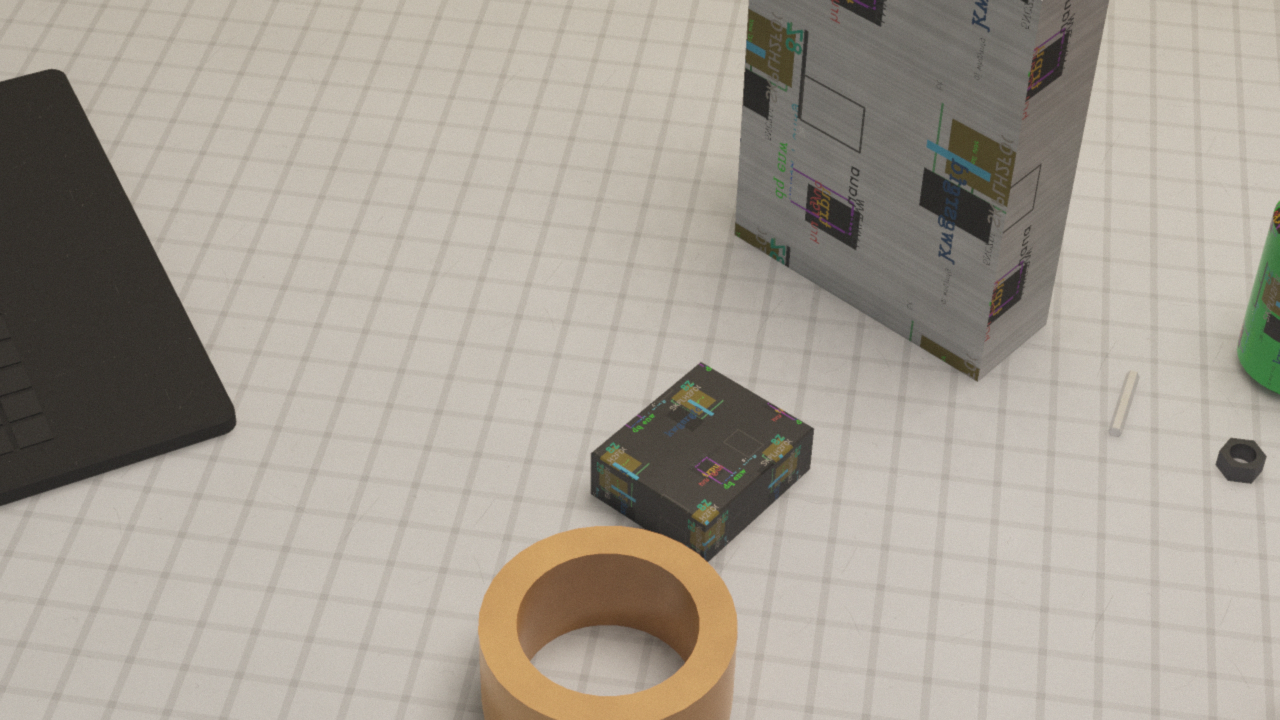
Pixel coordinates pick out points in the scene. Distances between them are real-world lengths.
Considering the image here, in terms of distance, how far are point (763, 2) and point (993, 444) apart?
23.8 centimetres

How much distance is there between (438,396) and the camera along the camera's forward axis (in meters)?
1.094

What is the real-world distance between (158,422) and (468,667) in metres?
0.204

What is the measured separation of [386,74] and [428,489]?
32.3 cm

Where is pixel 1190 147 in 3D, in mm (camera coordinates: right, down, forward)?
(304, -117, 1243)

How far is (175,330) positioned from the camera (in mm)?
1107

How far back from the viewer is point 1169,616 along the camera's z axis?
1002mm

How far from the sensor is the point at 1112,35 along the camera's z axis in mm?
1318

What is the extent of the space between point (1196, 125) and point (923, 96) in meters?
0.292

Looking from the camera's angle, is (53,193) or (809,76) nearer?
(809,76)

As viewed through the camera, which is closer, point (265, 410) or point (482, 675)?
point (482, 675)

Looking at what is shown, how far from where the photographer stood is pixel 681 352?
111.9 cm

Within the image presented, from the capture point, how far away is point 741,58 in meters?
1.296

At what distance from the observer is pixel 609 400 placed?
3.588ft

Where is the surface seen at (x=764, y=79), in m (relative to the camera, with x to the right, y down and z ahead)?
(0.061, -0.137, 1.101)

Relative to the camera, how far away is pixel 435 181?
1211mm
